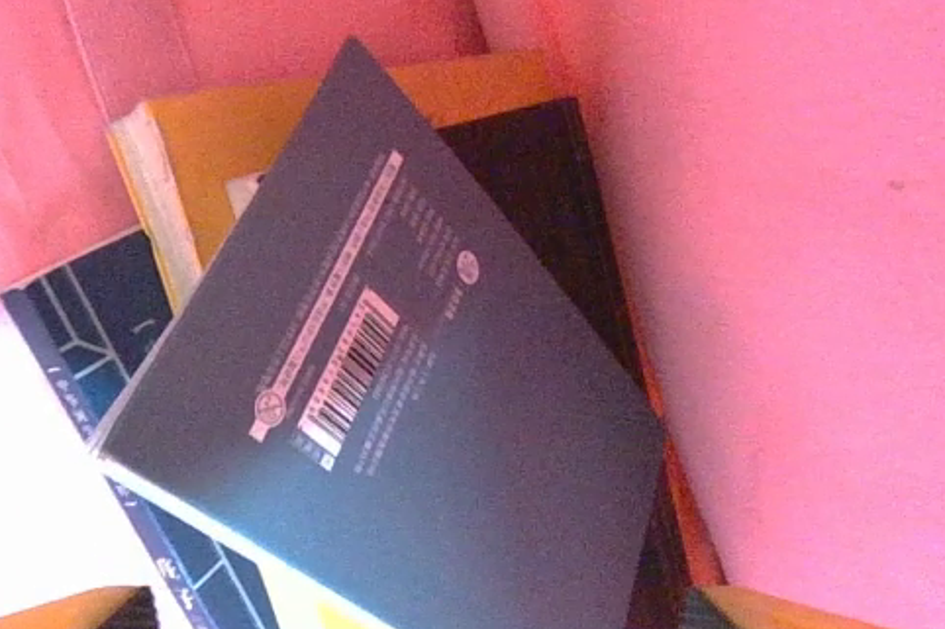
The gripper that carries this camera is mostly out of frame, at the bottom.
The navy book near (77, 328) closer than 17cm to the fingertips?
Yes
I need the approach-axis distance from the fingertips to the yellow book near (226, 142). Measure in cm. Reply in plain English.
Only counting the approach direction, the yellow book near (226, 142) is forward of the fingertip plane by 9.0cm.
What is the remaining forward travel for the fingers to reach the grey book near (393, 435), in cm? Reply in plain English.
To be level with the grey book near (393, 435), the gripper must still advance 5.8cm.
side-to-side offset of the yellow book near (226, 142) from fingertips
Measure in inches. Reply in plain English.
With respect to the gripper tips, the lateral displacement of the yellow book near (226, 142) is 1.5in left.
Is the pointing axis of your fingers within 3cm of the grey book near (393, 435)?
Yes
